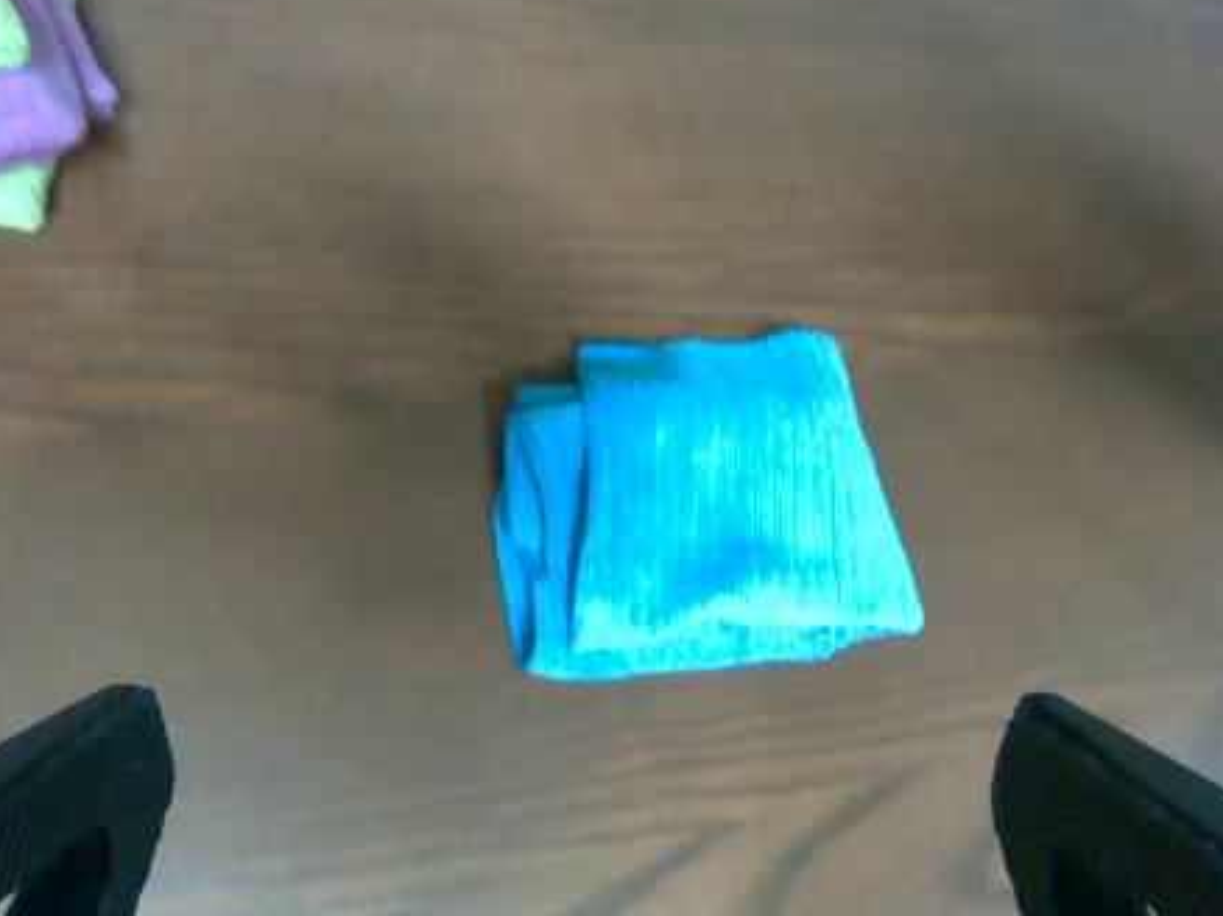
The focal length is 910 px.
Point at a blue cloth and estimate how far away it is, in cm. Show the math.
Position in the image: (693, 529)
Edge pixels: (687, 341), (717, 666)
Size in pixels = √((717 − 687)² + (666 − 341)²) = 326 px
Actual size ≈ 13.2 cm
Depth = focal length × actual size ÷ size in pixels = 910 × 13.2 ÷ 326 = 36.8 cm
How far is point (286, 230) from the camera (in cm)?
37.8
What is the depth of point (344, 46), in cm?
41.9
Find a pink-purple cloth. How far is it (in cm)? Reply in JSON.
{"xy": [4, 121], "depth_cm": 30.0}
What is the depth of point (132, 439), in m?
0.331
